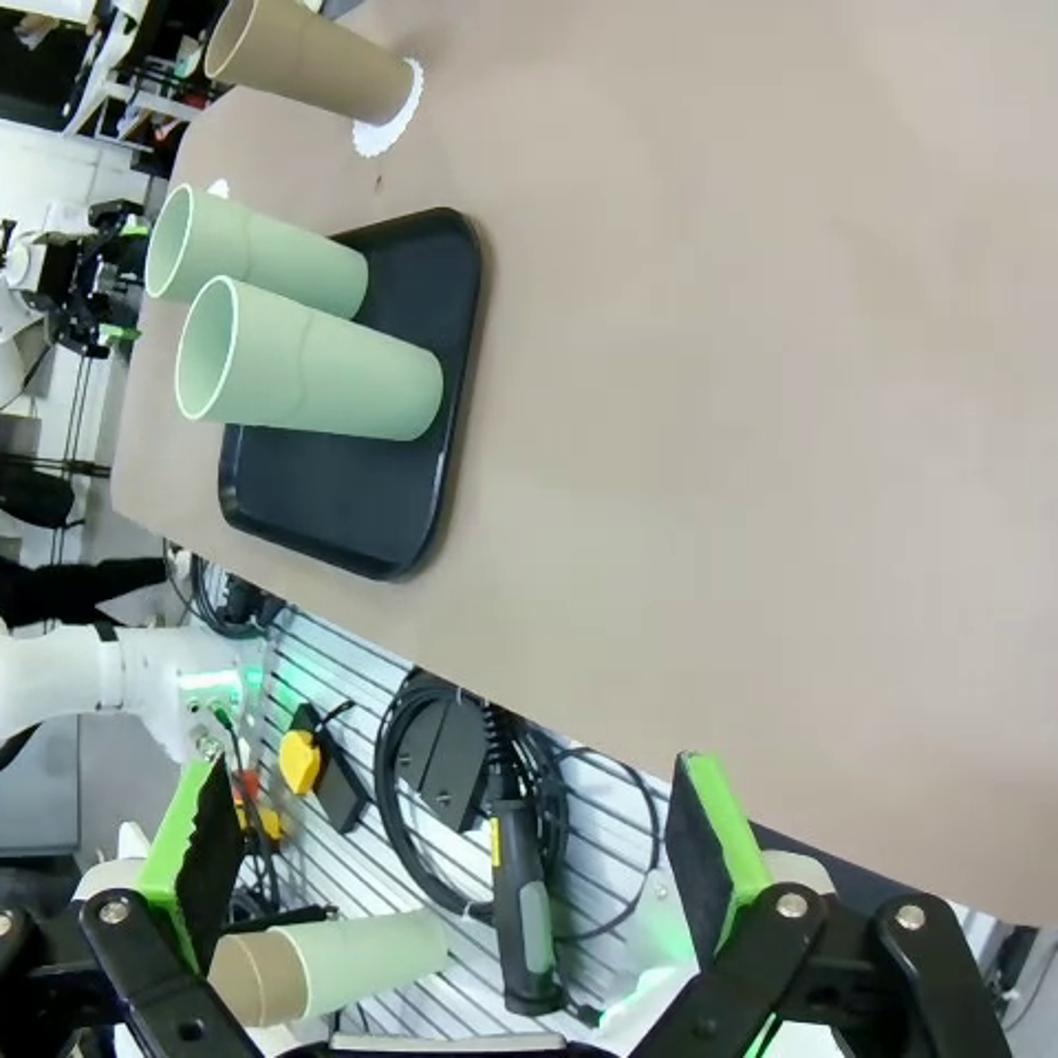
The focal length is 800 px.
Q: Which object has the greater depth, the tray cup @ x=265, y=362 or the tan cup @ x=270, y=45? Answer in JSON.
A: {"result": "tan cup"}
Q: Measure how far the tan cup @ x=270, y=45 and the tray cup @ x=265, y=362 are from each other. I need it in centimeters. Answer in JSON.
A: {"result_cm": 28}
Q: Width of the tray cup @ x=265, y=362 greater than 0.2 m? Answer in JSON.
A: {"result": false}
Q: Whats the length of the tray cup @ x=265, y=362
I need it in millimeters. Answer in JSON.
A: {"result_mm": 171}
